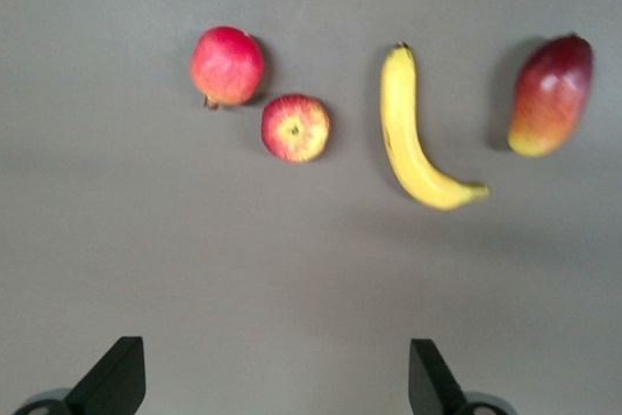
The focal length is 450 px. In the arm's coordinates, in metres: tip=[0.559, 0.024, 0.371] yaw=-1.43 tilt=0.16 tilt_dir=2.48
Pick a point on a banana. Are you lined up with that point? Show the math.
Banana: pixel (429, 186)
Where the gripper would land: (333, 179)
Offset right in the image ≈ 0.106 m
Offset up in the image ≈ -0.002 m
Image right, in the arm's axes = (cos(yaw), sin(yaw)) = (cos(-1.43), sin(-1.43)) = (0.140, -0.990)
Image up, in the arm's axes = (-sin(yaw), cos(yaw)) = (0.990, 0.140)
Move = offset right × image right + offset up × image up = 0.106 × (0.140, -0.990) + (-0.002) × (0.990, 0.140) = (0.013, -0.105) m
Target = tip + move = (0.559, 0.024) + (0.013, -0.105) = (0.572, -0.081) m
Distance to move = √(0.013² + (-0.105)²) = 0.106 m
Lined up (within 0.02 m)? 0.106 ≥ 0.02, so no
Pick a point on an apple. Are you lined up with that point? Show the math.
Apple: pixel (294, 117)
Where the gripper would land: (333, 179)
Offset right in the image ≈ -0.036 m
Offset up in the image ≈ 0.075 m
Image right, in the arm's axes = (cos(yaw), sin(yaw)) = (cos(-1.43), sin(-1.43)) = (0.140, -0.990)
Image up, in the arm's axes = (-sin(yaw), cos(yaw)) = (0.990, 0.140)
Move = offset right × image right + offset up × image up = -0.036 × (0.140, -0.990) + 0.075 × (0.990, 0.140) = (0.069, 0.046) m
Target = tip + move = (0.559, 0.024) + (0.069, 0.046) = (0.628, 0.070) m
Distance to move = √(0.069² + 0.046²) = 0.083 m
Lined up (within 0.02 m)? 0.083 ≥ 0.02, so no
